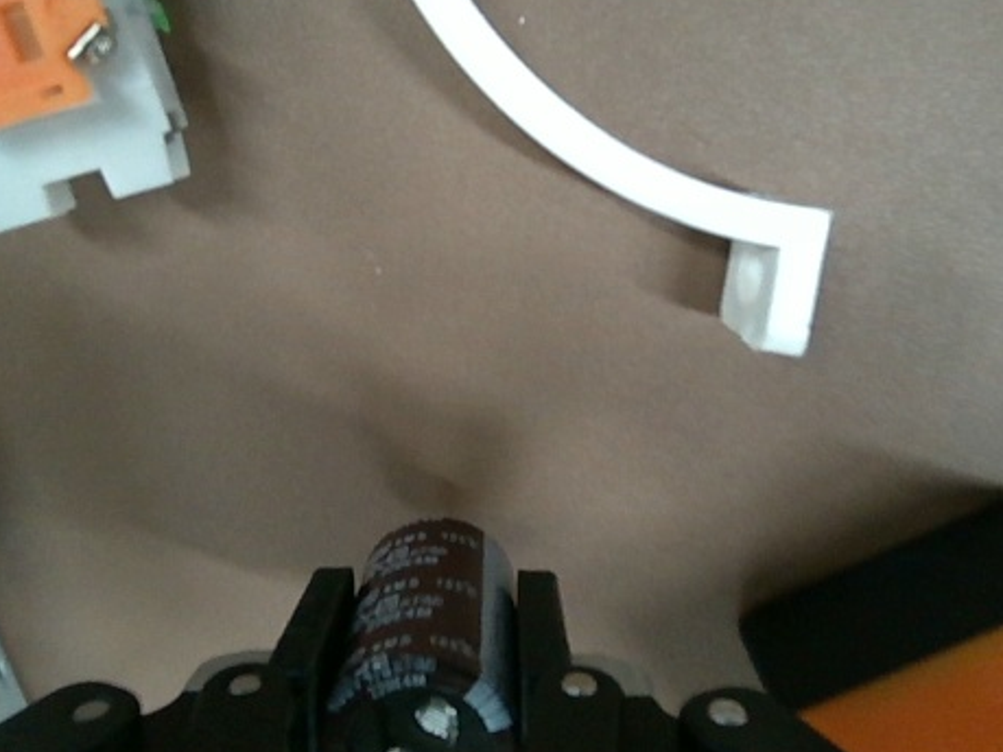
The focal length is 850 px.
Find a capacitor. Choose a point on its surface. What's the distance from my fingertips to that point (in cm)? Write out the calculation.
Where the fingertips would meet: pixel (432, 651), depth ≈ 16.4 cm
Capacitor: pixel (418, 726), depth ≈ 12.4 cm
Ahead = object depth − fingertip depth = 12.4 − 16.4 = -4.0 cm
Right of the fingertips ≈ 0.0 cm
Down from the fingertips ≈ -0.4 cm
Distance = √(ahead² + right² + down²) = √((-4.0)² + 0.0² + (-0.4)²) = 4.0 cm
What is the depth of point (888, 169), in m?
0.154
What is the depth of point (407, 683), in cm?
12.2
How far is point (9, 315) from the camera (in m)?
0.159
